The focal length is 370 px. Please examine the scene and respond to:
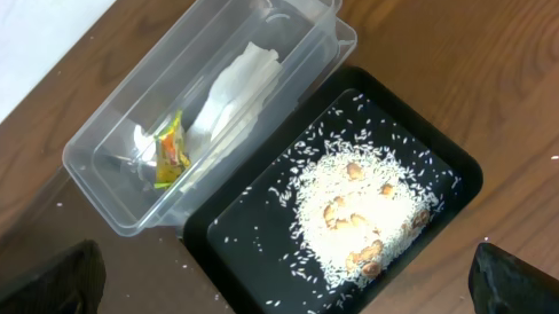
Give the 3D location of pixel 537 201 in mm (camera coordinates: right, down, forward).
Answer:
(253, 43, 362)

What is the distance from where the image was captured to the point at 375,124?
416mm

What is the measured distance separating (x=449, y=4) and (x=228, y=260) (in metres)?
0.395

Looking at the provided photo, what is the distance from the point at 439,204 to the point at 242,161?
21.8 cm

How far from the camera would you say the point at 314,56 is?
39.8cm

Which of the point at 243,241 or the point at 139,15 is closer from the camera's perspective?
the point at 243,241

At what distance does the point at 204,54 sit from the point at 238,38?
5.0 centimetres

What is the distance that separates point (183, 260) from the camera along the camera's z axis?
1.439 ft

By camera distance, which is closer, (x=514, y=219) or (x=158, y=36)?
(x=514, y=219)

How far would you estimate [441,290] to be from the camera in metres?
0.367

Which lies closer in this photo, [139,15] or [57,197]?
[57,197]

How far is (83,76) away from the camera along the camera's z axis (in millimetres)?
542

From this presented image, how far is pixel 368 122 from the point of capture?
0.419m

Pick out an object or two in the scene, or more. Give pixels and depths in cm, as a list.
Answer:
- black tray (239, 244): 42.6 cm

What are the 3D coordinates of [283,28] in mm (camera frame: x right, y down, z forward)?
(5, -165, 469)

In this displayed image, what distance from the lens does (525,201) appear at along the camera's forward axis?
365 mm

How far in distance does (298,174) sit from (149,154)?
19.2 cm

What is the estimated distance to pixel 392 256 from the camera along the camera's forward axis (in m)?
0.381
